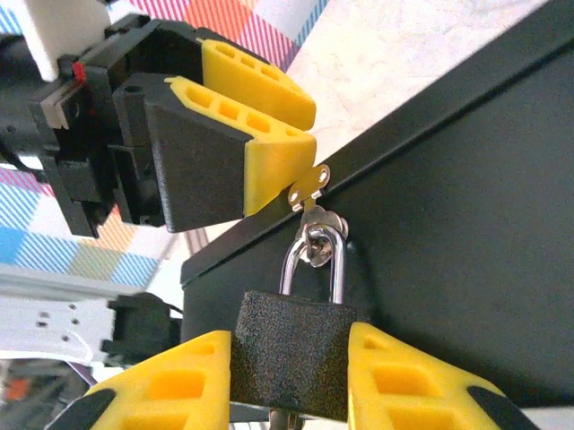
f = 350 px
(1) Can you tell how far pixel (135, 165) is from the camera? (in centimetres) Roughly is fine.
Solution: about 13 centimetres
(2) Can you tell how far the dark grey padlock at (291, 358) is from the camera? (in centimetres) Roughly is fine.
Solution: about 8 centimetres
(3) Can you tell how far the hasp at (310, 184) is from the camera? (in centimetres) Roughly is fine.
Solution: about 14 centimetres
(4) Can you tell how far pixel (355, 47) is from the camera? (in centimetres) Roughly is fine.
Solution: about 44 centimetres
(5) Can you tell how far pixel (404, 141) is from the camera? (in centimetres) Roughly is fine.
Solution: about 11 centimetres
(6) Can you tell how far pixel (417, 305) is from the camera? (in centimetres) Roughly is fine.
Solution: about 9 centimetres
